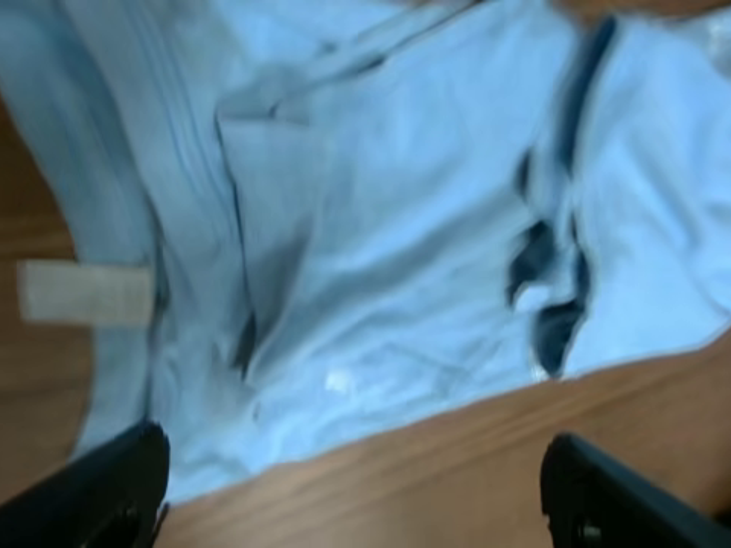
From where the camera stands, is point [594, 382] or point [236, 219] closer? Answer in a sentence.
That's point [236, 219].

How far away from the viewer does point [200, 25] sit, in mm? Tell me briefly.
186 mm or so.

Order point [189, 483] and point [41, 79] by distance to the camera: which is closest? Answer in a sentence.
Point [41, 79] is closer.

Quick one: depth of point [334, 206], in mm? Answer in a sentence.
It's about 220 mm away.

Estimate how far from the lens point [335, 326] is. [mm] Tell me briefly.
About 235 mm.

Based on this photo, what's the distance between point [189, 483] and point [41, 79], in mm? Tell me briefly.
Close to 201 mm.

